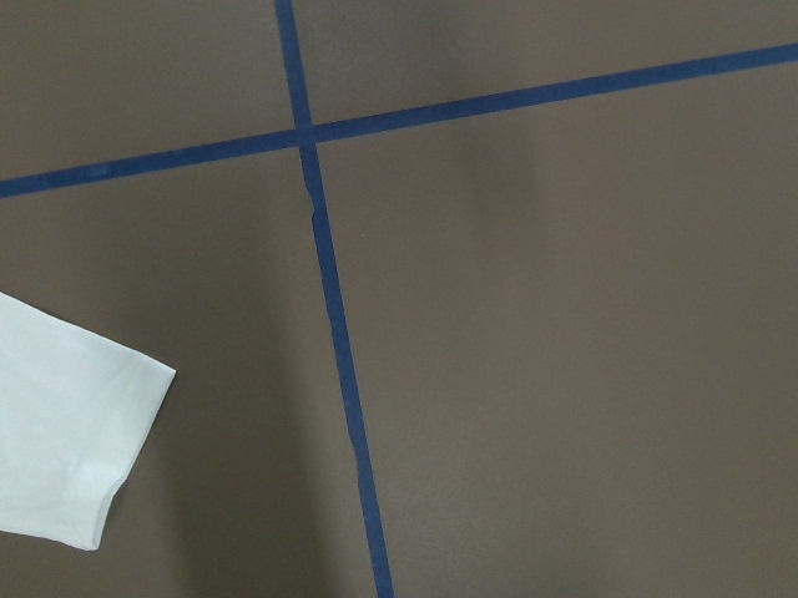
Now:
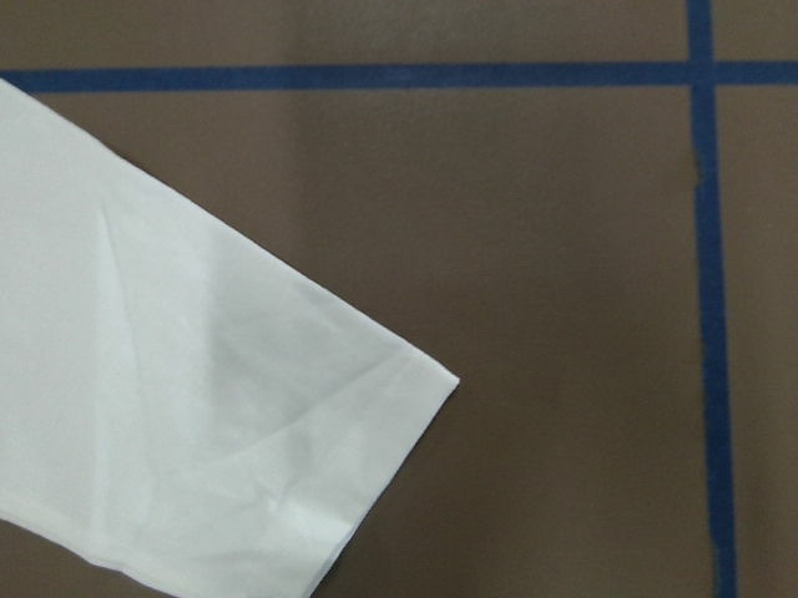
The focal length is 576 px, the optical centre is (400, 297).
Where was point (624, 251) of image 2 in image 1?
[270, 267]
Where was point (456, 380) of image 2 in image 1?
[174, 371]
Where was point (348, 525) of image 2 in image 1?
[120, 473]
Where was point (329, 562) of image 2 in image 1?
[115, 498]
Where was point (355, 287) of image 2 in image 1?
[98, 321]
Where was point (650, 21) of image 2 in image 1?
[263, 105]
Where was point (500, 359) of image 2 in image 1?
[201, 352]
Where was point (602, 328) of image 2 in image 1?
[264, 321]
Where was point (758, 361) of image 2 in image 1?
[369, 326]
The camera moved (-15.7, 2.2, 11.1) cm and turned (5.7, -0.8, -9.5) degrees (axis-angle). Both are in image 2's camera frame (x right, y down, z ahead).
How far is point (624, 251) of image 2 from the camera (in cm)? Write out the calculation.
Match in image 1: (270, 267)
Lens distortion: small
Corrected for the turn = (270, 267) rotated by (-5.7, 0.8, 9.5) degrees = (281, 304)
Disparity in x = 281 - 624 = -343 px
Pixels from centre = 281 - 400 = -119 px
Depth = (focal length * move right - pixels from centre * move ahead) / disparity = (576 * (-15.7) - (-119) * 11.1) / (-343) = (-9043.2 - (-1320.9)) / (-343) = -7722.3 / (-343) = 22.5 cm
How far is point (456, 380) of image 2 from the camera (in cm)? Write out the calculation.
Match in image 1: (174, 371)
Lens distortion: small
Corrected for the turn = (174, 371) rotated by (-5.7, 0.8, 9.5) degrees = (166, 391)
Disparity in x = 166 - 456 = -290 px
Pixels from centre = 166 - 400 = -234 px
Depth = (focal length * move right - pixels from centre * move ahead) / disparity = (576 * (-15.7) - (-234) * 11.1) / (-290) = (-9043.2 - (-2597.4)) / (-290) = -6445.8 / (-290) = 22.2 cm
